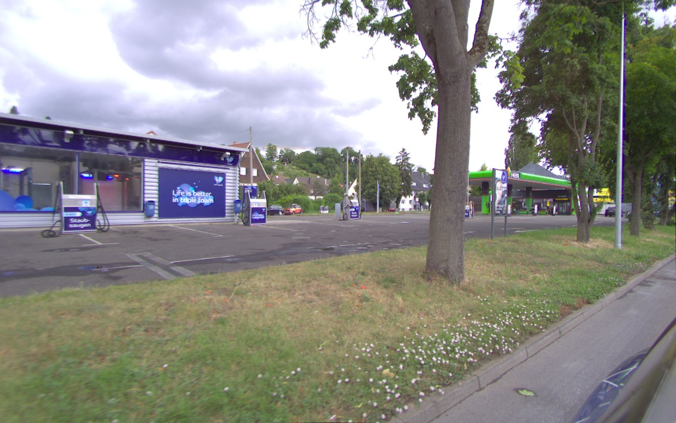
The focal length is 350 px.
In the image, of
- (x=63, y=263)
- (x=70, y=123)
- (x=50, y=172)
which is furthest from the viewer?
(x=50, y=172)

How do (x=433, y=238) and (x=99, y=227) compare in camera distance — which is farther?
(x=99, y=227)

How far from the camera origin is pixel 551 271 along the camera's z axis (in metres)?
7.11

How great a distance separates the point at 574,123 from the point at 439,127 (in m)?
9.72

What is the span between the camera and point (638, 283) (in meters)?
7.19

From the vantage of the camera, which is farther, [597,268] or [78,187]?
[78,187]

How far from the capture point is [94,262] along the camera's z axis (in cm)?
764

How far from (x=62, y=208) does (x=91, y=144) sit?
3.59 metres

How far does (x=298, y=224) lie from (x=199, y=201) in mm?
5446

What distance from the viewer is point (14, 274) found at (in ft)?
20.5

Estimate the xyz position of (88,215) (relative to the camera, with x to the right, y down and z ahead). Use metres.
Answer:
(-9.10, 0.29, 12.98)

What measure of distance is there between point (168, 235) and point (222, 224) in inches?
207

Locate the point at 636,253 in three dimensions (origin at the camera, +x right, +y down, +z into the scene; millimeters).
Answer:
(8591, 1261, 9920)

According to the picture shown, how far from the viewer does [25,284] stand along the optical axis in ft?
17.7

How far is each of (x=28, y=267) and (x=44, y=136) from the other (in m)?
9.38

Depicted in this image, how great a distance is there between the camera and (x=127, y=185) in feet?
64.2

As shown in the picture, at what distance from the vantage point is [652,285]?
719 centimetres

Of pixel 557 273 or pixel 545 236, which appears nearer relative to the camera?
pixel 557 273

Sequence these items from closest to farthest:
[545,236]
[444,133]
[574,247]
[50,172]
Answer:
[444,133]
[574,247]
[545,236]
[50,172]

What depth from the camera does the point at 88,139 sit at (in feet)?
48.3

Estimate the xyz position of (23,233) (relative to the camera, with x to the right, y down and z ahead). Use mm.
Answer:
(-11142, 884, 12557)

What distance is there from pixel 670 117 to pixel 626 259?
8333mm

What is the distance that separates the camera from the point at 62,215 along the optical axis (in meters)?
12.4
